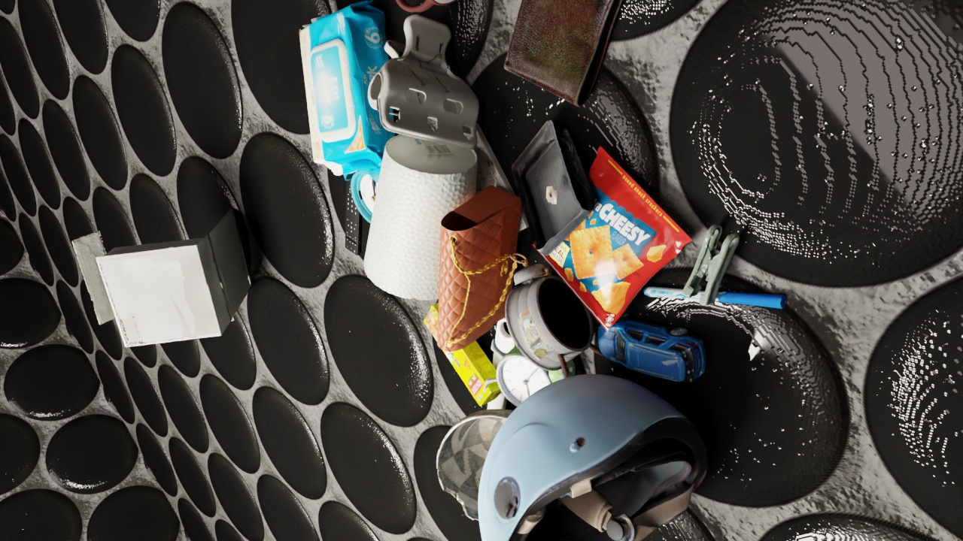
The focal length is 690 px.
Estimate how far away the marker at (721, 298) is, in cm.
66.8
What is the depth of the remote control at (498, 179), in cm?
81.6
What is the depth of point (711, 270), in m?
0.632
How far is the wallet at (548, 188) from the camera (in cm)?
72.4
